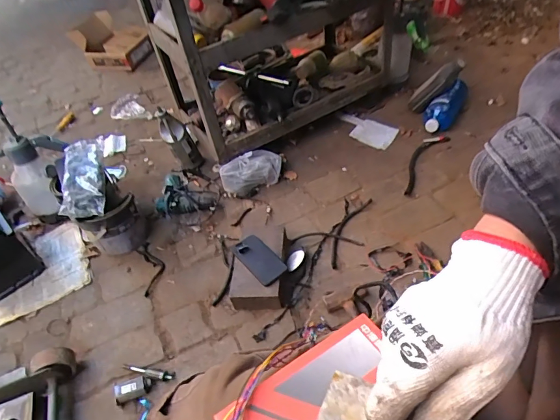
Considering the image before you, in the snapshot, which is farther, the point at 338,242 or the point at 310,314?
the point at 338,242

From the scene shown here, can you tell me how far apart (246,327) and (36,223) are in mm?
722

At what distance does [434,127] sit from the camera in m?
1.31

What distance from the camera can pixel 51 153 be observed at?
106.4cm

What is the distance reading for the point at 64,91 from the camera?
1600 mm

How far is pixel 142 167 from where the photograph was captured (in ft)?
4.26

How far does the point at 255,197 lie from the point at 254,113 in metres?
0.25

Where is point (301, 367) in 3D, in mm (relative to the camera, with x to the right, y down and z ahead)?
(18, 128, 326)

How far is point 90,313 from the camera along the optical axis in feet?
3.21

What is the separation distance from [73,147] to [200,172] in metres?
0.36

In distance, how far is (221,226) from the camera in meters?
1.11

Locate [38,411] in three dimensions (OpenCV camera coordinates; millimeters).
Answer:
(-479, 400, 791)

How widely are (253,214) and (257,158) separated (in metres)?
0.17

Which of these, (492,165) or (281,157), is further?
(281,157)

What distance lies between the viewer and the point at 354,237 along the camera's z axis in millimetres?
1064

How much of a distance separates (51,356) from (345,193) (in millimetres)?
840

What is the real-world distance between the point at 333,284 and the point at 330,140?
0.56m

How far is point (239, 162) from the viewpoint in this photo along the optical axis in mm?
1142

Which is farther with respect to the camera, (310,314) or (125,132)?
(125,132)

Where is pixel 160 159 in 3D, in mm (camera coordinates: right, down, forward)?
(-399, -168, 1331)

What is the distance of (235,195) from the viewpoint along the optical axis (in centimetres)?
116.7

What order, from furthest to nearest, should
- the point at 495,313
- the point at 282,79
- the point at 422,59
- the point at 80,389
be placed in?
the point at 422,59, the point at 282,79, the point at 80,389, the point at 495,313

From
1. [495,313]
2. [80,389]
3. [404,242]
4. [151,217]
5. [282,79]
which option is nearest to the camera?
[495,313]
